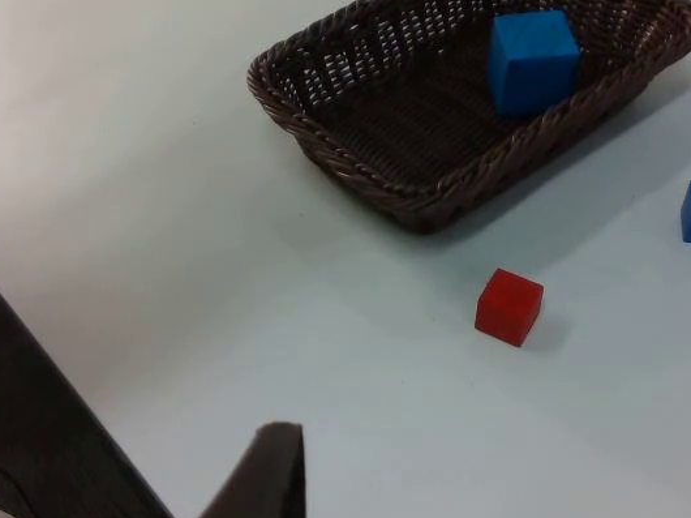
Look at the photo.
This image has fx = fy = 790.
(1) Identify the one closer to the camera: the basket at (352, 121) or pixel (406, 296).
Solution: Between the basket at (352, 121) and pixel (406, 296), the one more in the foreground is pixel (406, 296).
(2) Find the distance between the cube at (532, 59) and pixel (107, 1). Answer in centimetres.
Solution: distance from the cube at (532, 59) to pixel (107, 1) is roughly 41.8 cm
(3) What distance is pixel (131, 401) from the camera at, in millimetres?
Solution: The camera sees pixel (131, 401) at a depth of 457 mm.
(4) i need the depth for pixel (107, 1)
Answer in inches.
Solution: The camera is separated from pixel (107, 1) by 29.5 in.
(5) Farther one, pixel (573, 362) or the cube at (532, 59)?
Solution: Given pixel (573, 362) and the cube at (532, 59), the farther one from the lens is the cube at (532, 59).
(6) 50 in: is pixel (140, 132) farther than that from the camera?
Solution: no
